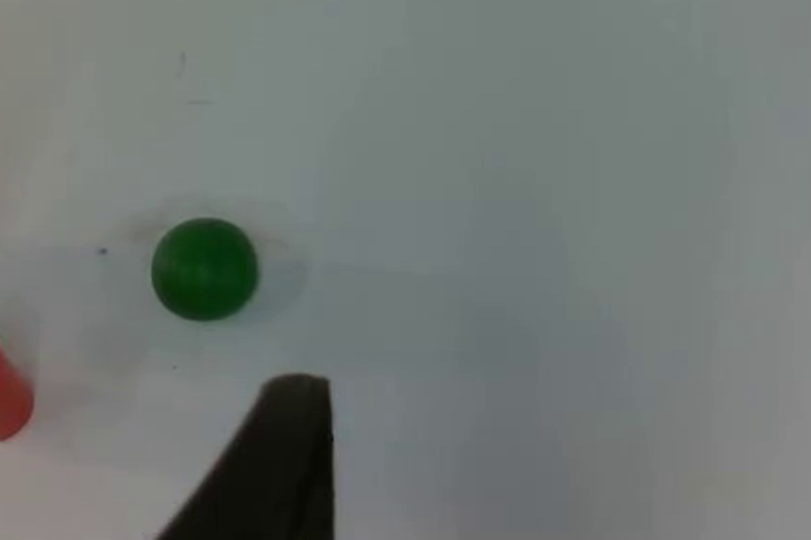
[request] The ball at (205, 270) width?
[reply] The width of the ball at (205, 270) is 0.046 meters.
